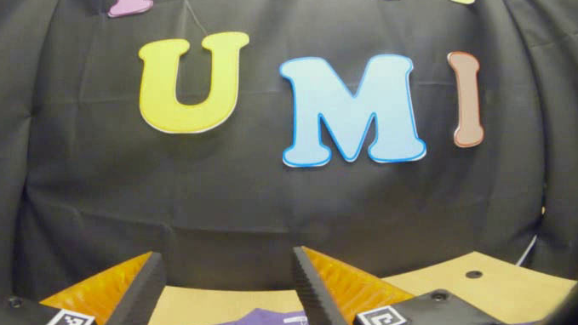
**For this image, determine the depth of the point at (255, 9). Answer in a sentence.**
The point at (255, 9) appears at a camera distance of 77.6 cm.

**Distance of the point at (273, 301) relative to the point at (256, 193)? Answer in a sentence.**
The distance from the point at (256, 193) to the point at (273, 301) is 31.9 cm.

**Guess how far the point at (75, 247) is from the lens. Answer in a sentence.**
The depth of the point at (75, 247) is 66.3 cm.

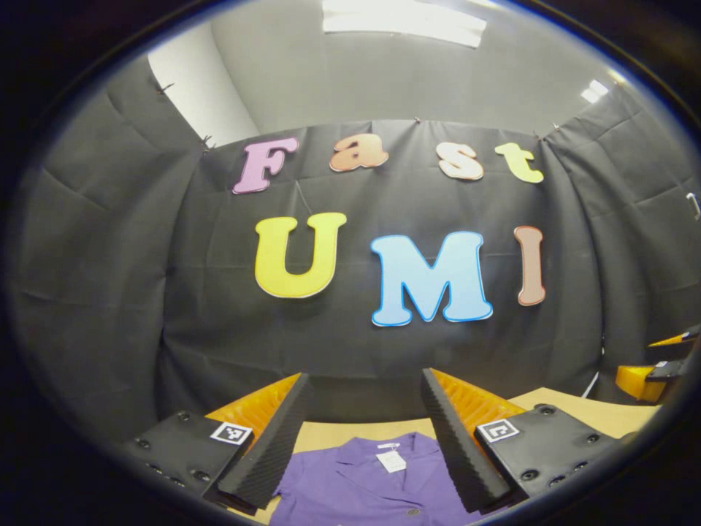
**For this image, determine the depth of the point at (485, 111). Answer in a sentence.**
The point at (485, 111) appears at a camera distance of 182.0 cm.

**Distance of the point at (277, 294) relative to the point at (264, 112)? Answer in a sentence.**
The distance from the point at (264, 112) to the point at (277, 294) is 331.0 cm.

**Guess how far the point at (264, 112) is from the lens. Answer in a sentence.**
The depth of the point at (264, 112) is 255.7 cm.

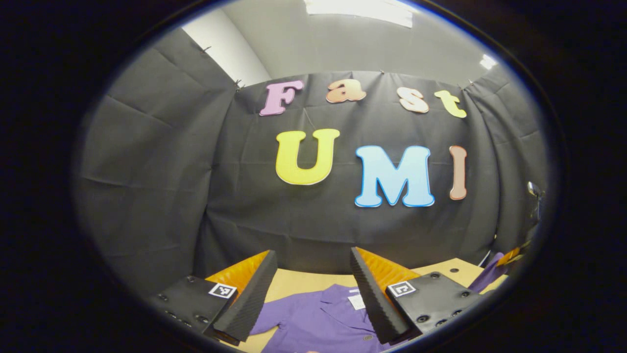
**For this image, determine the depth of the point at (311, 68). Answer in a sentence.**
The point at (311, 68) appears at a camera distance of 238.7 cm.

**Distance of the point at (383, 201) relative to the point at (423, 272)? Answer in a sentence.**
The distance from the point at (423, 272) to the point at (383, 201) is 48.6 cm.

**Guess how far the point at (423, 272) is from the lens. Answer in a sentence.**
The depth of the point at (423, 272) is 48.5 cm.

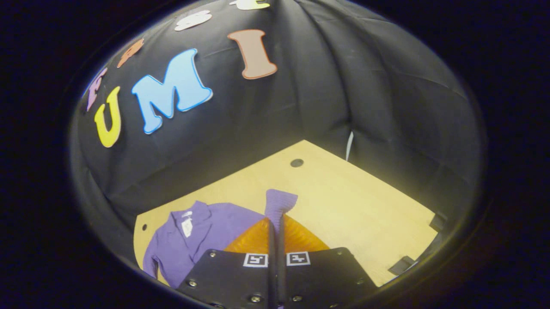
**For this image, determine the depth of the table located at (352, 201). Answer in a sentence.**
The table located at (352, 201) appears at a camera distance of 31.3 cm.

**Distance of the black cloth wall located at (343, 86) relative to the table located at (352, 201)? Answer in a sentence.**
The distance from the table located at (352, 201) to the black cloth wall located at (343, 86) is 56.1 cm.

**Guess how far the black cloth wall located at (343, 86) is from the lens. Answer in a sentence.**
The depth of the black cloth wall located at (343, 86) is 50.6 cm.

